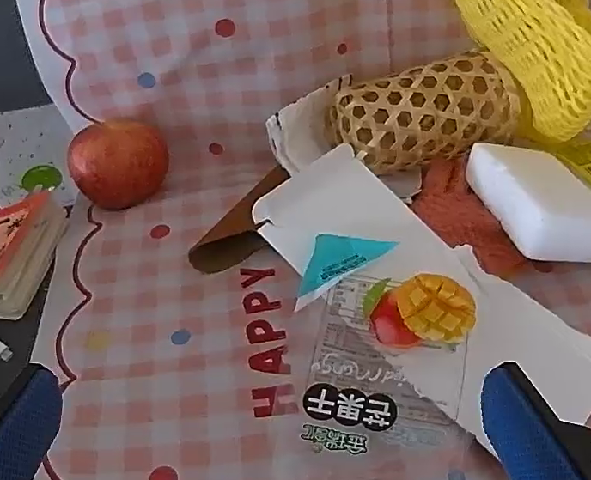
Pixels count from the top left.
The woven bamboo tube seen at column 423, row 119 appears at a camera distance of 36.8 cm.
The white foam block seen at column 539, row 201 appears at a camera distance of 28.2 cm.
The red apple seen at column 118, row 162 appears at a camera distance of 38.5 cm.
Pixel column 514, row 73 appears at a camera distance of 36.5 cm.
